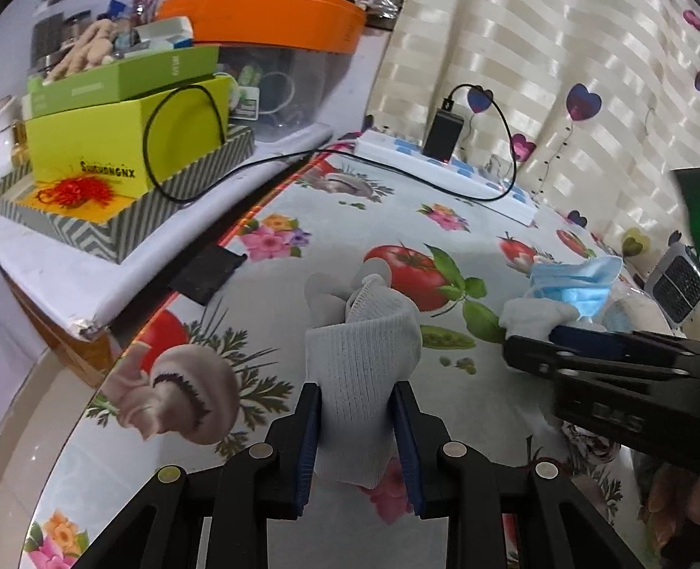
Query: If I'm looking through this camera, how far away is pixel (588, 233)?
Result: Pixel (588, 233) sits about 0.453 meters away.
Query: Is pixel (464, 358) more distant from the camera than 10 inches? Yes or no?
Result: no
